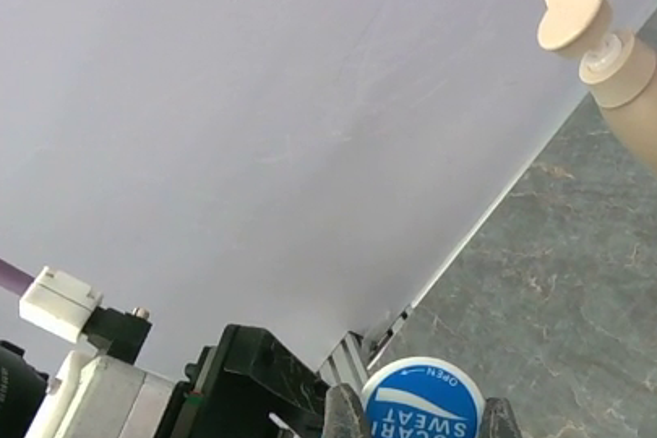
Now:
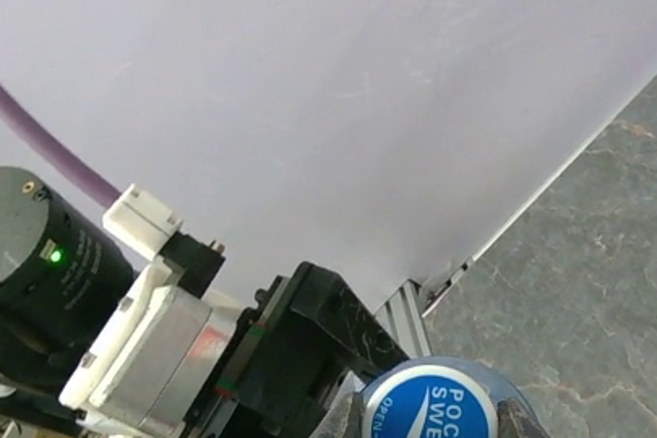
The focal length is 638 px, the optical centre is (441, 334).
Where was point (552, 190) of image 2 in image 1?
[482, 234]
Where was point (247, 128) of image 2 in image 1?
[170, 201]
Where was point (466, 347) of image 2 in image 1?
hidden
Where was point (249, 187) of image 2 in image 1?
[177, 258]
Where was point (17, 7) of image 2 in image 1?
out of view
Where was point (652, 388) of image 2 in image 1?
[602, 425]
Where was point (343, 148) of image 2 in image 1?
[270, 211]
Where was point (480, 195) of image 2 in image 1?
[412, 243]
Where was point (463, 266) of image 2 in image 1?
[402, 315]
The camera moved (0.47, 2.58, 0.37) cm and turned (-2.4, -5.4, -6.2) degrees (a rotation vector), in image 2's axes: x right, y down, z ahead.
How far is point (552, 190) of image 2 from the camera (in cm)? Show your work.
In image 1: (482, 234)
Lens distortion: small
With the camera's turn undone = (482, 234) rotated by (2.4, 5.4, 6.2) degrees = (556, 214)
Shift in y = 214 - 190 = 24 px
Pixels from centre = 214 - 334 = -120 px
Depth = (focal length × move down - pixels from centre × move ahead) / shift = (638 × 2.58 - (-120) × 0.37) / 24 = (1646.04 - (-44.4)) / 24 = 1690.44 / 24 = 70.4 cm
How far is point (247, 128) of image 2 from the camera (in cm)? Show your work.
In image 1: (170, 201)
Lens distortion: small
With the camera's turn undone = (170, 201) rotated by (2.4, 5.4, 6.2) degrees = (253, 153)
Shift in y = 153 - 128 = 25 px
Pixels from centre = 153 - 334 = -181 px
Depth = (focal length × move down - pixels from centre × move ahead) / shift = (638 × 2.58 - (-181) × 0.37) / 25 = (1646.04 - (-66.97)) / 25 = 1713.01 / 25 = 68.5 cm
